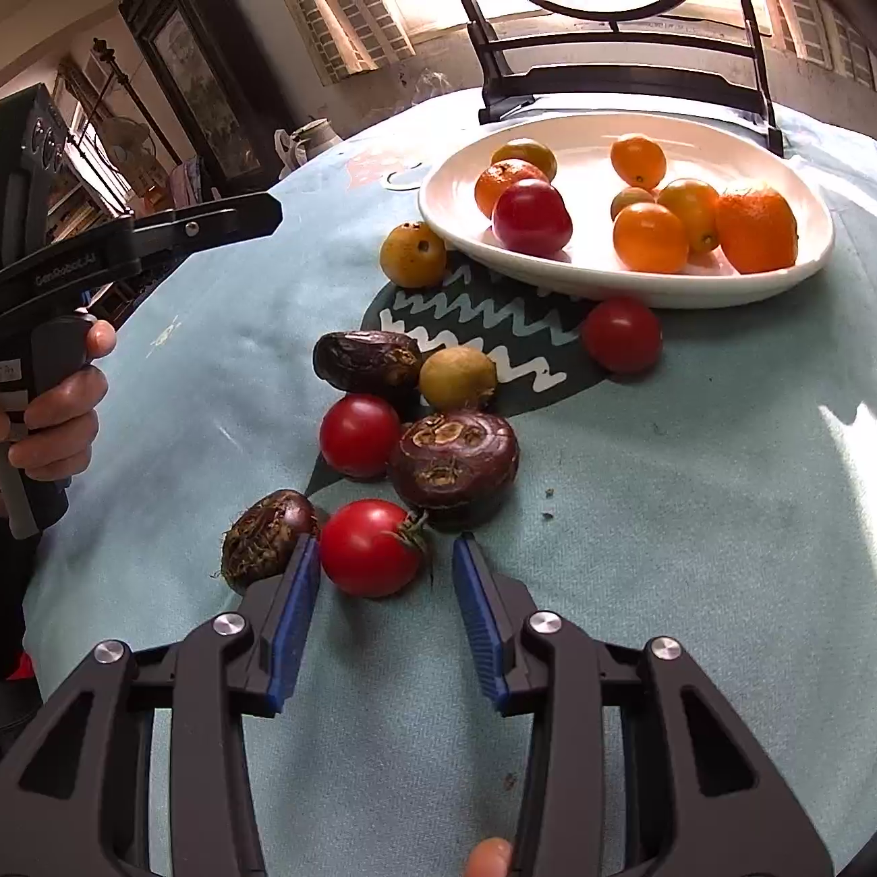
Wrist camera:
A graduated filter darkens the photo progressively toward its bottom edge. Which of the red tomato at (370, 546) or the red fruit at (531, 215) gets darkened more?
The red tomato
Suppose the red fruit at (531, 215) and the rough brown fruit at (268, 533) swapped spots. In the image, which side of the red fruit at (531, 215) would the rough brown fruit at (268, 533) then be on: right or left?
Right
In a horizontally mirrored copy of this shot, the red fruit at (531, 215) sits on which side of the rough brown fruit at (268, 533), right or left?
Left
If the items were numbered upward starting from the bottom of the picture, which of the red tomato at (370, 546) or the red fruit at (531, 215) gets the smaller number?
The red tomato
